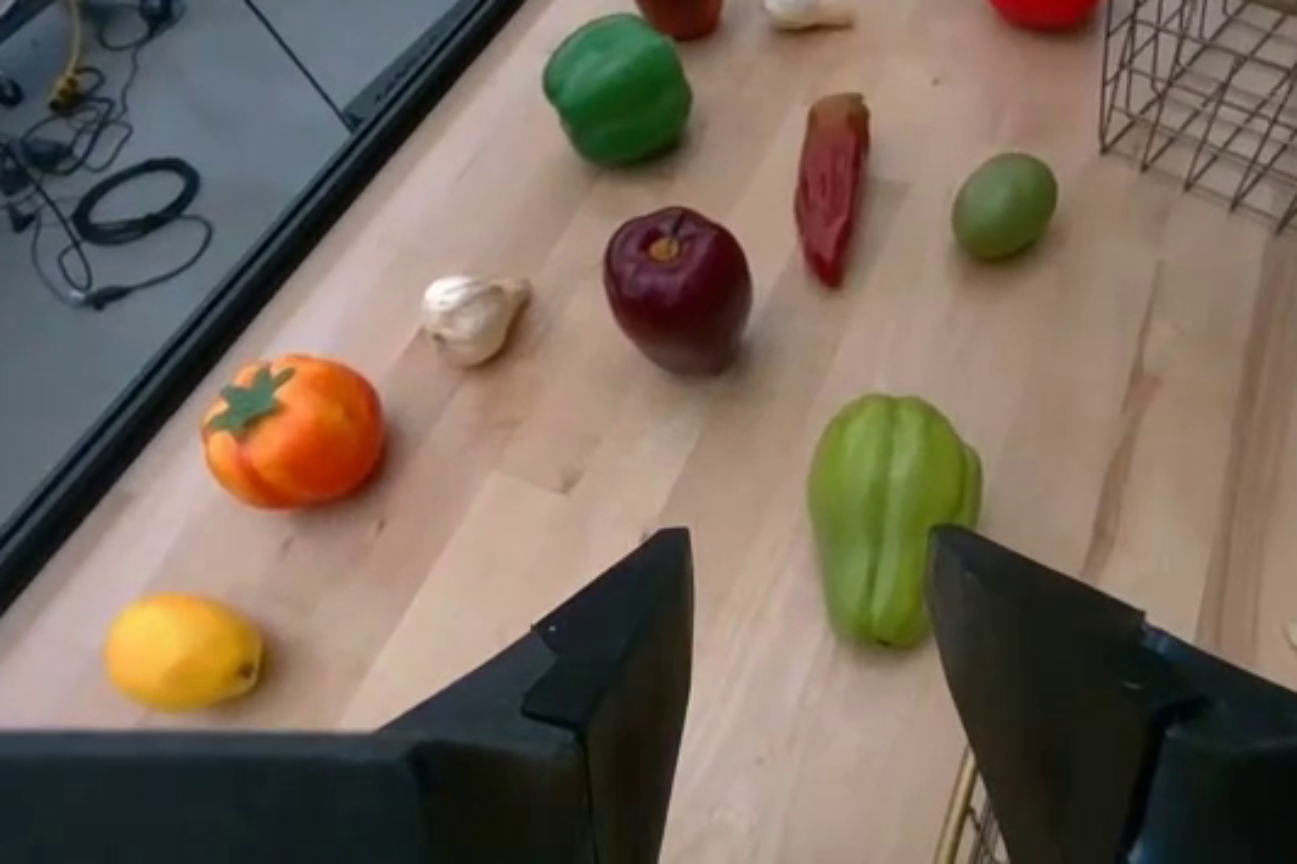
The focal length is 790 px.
Prompt: In the picture, if the yellow lemon slid a little to the right, would the sideways gap between the yellow lemon and the small green fruit seen at (1003,205) widen?
Response: no

Prompt: So that the arms' paths don't cross, which object should the right-hand arm in the image handle, the dark red apple or the yellow lemon?
Response: the dark red apple

Prompt: Suppose the dark red apple stays put and the green pepper seen at (896,483) gets nudged toward it. Seen from the camera, does the green pepper seen at (896,483) slide right or left?
Response: left

Prompt: Does a band rising from the image's bottom edge touch the yellow lemon before it touches the green pepper seen at (896,483)?
Response: yes

Prompt: Scanning the photo from its left edge to its right, does the centre come before or after the small green fruit seen at (1003,205)?
Response: before

Prompt: In standard image coordinates, where y grows downward, which of the yellow lemon or the red chili seen at (835,144) has the smaller y value?
Response: the red chili

